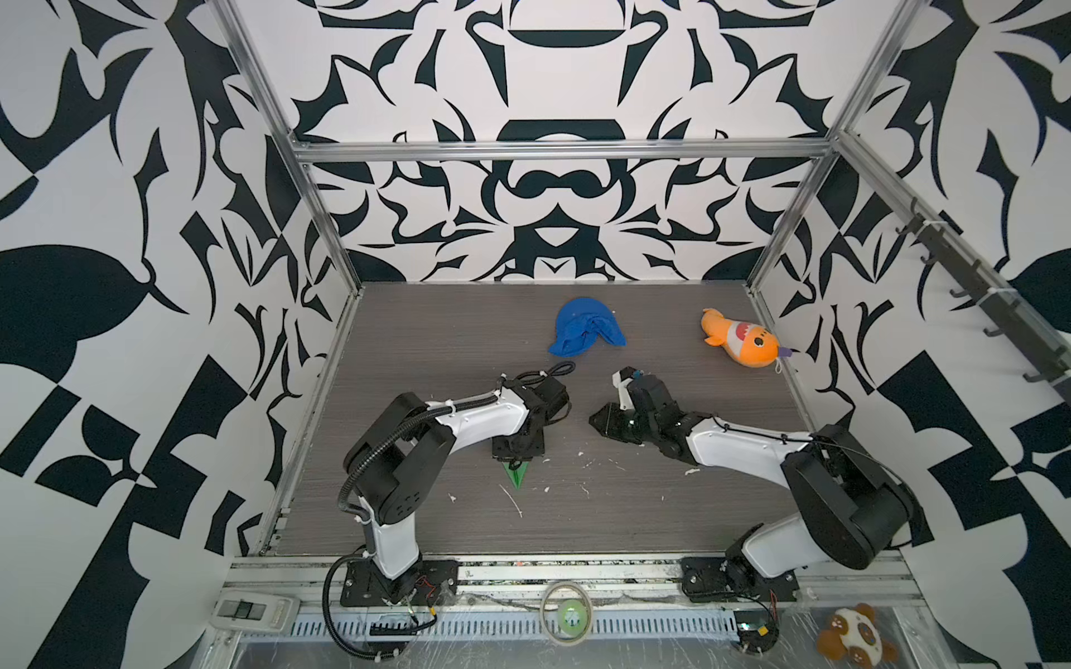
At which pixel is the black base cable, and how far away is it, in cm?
(327, 576), 70.0 cm
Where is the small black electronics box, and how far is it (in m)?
(757, 629), 0.718 m
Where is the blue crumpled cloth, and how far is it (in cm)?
(580, 320), 107.1 cm
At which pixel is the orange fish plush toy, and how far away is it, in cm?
(752, 344), 100.1 cm
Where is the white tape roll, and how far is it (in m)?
(542, 621), 0.703 m
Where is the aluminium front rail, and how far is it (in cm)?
(255, 584), 76.4 cm
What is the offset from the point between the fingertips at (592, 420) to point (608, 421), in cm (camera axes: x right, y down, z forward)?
1.7, -2.1, -10.5
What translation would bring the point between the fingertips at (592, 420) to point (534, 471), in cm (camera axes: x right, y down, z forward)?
-12.5, 10.1, -2.6
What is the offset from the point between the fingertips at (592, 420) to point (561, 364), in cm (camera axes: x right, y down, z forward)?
-7.2, -13.0, -10.0
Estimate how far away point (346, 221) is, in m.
1.118
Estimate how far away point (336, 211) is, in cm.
109.5
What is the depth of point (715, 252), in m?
1.212
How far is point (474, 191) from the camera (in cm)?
106.1
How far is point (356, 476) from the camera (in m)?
0.487
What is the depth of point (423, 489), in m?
0.511
